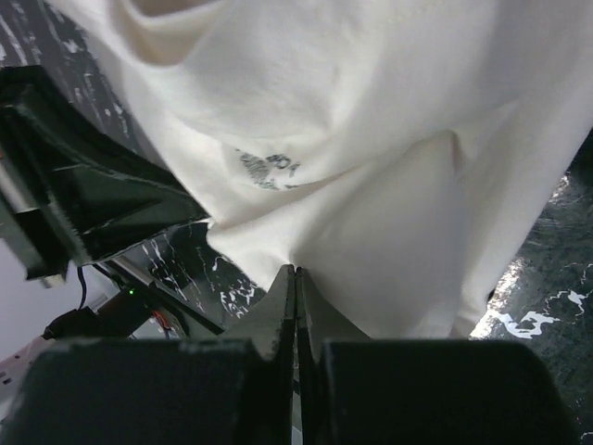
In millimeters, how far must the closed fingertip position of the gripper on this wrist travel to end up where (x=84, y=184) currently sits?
124

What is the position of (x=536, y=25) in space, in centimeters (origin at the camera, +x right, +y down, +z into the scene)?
(5.9, -5.0, 9.0)

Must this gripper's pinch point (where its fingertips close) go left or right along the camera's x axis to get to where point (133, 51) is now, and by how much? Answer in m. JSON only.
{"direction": "left", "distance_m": 0.043}

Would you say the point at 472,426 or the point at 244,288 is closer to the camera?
the point at 472,426

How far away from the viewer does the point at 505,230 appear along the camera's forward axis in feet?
0.414

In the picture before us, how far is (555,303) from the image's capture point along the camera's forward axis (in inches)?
5.50

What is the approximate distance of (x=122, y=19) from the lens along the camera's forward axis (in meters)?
0.097

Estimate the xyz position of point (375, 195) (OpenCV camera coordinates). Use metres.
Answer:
(0.026, -0.011, 0.124)

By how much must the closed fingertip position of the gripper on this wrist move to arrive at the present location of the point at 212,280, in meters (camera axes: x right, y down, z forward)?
(-0.085, 0.034, 0.210)

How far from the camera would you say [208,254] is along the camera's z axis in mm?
325

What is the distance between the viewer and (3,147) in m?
0.152

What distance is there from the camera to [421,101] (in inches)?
3.81

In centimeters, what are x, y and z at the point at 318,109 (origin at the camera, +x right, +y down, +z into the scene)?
(0.5, -3.4, 10.4)

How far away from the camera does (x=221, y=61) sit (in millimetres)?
93

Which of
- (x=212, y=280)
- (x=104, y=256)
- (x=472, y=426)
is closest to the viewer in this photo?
(x=472, y=426)

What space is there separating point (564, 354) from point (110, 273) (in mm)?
619

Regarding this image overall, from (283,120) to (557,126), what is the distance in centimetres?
7.7

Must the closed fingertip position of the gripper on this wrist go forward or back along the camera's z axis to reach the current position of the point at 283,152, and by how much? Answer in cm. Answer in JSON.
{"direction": "back", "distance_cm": 2.9}

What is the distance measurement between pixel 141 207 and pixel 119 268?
428mm

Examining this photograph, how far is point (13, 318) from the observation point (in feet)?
2.420

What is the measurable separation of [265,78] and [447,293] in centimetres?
9.9

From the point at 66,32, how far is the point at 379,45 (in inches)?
10.05

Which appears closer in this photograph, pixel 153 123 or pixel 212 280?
pixel 153 123

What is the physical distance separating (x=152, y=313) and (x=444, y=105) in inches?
22.42

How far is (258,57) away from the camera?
0.093 meters

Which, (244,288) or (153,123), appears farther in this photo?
(244,288)

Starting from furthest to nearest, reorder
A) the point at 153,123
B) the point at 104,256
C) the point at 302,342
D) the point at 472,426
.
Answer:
the point at 104,256, the point at 153,123, the point at 302,342, the point at 472,426
